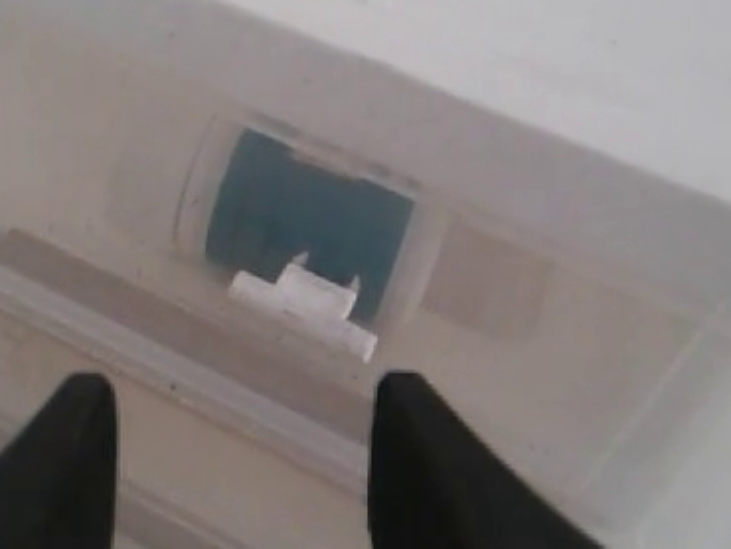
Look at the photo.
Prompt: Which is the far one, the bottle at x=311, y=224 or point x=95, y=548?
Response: The bottle at x=311, y=224.

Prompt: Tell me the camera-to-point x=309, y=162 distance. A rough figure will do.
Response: 18 centimetres.

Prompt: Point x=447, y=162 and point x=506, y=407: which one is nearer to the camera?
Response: Point x=447, y=162.

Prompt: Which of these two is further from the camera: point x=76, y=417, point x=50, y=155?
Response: Point x=50, y=155.

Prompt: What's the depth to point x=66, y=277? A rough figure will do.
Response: 23 centimetres.

